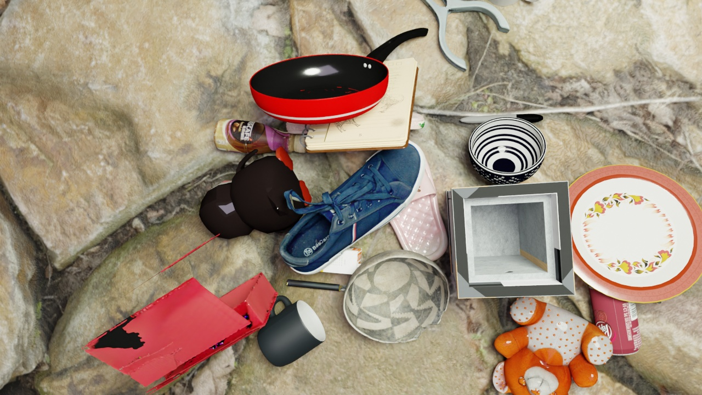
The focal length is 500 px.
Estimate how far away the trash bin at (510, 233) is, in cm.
75.6
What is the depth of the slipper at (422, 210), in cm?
87.4
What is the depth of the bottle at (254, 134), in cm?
91.4
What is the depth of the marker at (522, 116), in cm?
86.3
